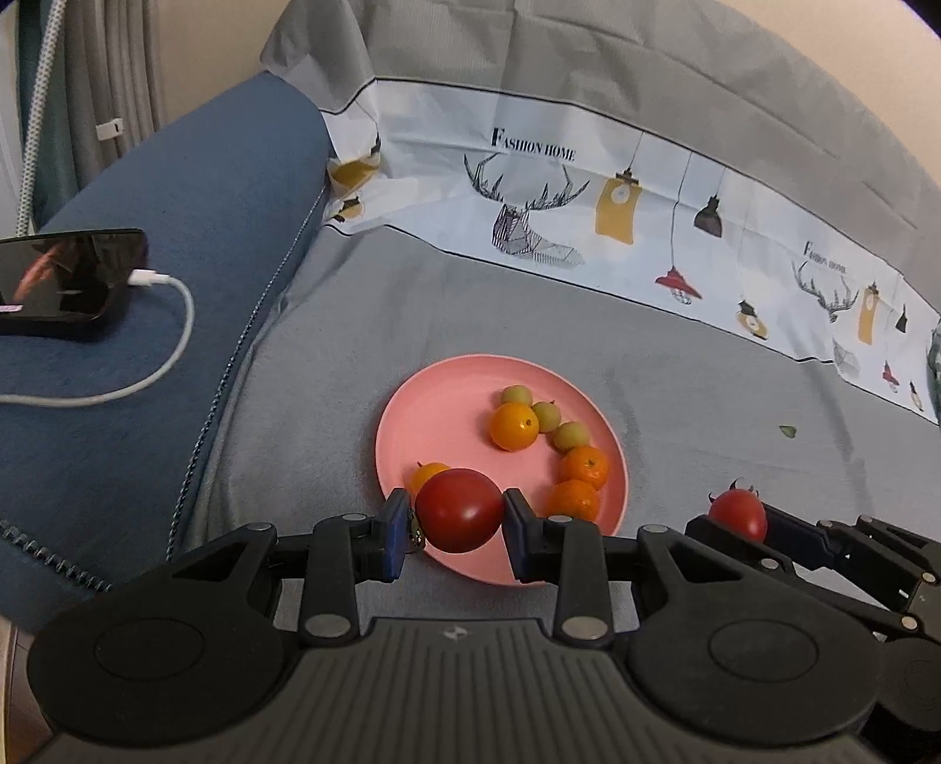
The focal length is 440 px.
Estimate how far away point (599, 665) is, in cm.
5.1
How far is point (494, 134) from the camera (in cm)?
54.1
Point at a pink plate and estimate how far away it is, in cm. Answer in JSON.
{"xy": [436, 417], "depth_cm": 35.2}
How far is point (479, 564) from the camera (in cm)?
28.4
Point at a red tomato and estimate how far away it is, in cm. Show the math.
Position in the image: (459, 508)
Opposite edges: (421, 525), (501, 493)
Span in pixels = sqrt((501 - 421)^2 + (525 - 493)^2) = 86 px
Actual span ≈ 2.8 cm
Depth = focal length * actual span / span in pixels = 440 * 2.8 / 86 = 14.3 cm
